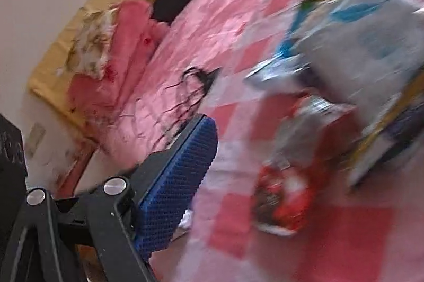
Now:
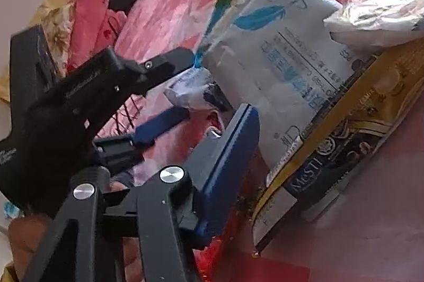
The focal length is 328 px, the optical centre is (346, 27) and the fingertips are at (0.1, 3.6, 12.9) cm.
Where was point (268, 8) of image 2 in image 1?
[362, 5]
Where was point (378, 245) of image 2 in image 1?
out of view
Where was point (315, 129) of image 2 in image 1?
[405, 92]
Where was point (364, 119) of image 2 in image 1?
out of view
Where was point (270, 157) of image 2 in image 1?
[367, 115]
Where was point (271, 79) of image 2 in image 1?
[367, 57]
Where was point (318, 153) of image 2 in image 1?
[408, 109]
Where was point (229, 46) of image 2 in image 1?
[328, 34]
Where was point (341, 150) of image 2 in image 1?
out of view
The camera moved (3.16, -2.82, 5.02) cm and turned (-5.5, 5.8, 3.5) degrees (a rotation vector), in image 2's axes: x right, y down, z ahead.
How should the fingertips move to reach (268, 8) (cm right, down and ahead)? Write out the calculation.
Same point in image 1: (362, 5)
Lens distortion: small
Corrected for the turn = (362, 5) rotated by (5.5, -5.8, -3.5) degrees = (326, -27)
Parallax in x = 326 - 268 = 58 px
Pixels from centre = 326 - 346 = -20 px
Depth = (focal length * move right - pixels from centre * move ahead) / parallax = (328 * 3.16 - (-20) * 5.02) / 58 = (1036.48 - (-100.4)) / 58 = 1136.88 / 58 = 19.6 cm
Right of the camera = (x - centre x) * depth / focal length = (268 - 346) * 19.6 / 328 = -4.7 cm
Down from the camera = (y - centre y) * depth / focal length = (8 - 27) * 19.6 / 328 = -1.1 cm
Offset = (right, down, depth) - fingertips = (-4.7, -1.1, 19.6) - (0.1, 3.6, 12.9) = (-4.8, -4.7, 6.7) cm
Is that point where the fingertips would close? no
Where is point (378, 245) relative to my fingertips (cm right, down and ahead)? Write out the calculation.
Same point in image 1: out of view, so can't triangulate
Estimated depth ≈ 10.9 cm
Right of the camera ≈ 1.3 cm
Down from the camera ≈ 8.7 cm
Offset = (right, down, depth) - fingertips = (1.3, 8.7, 10.9) - (0.1, 3.6, 12.9) = (1.2, 5.1, -2.0) cm
Is that point where the fingertips would close? no
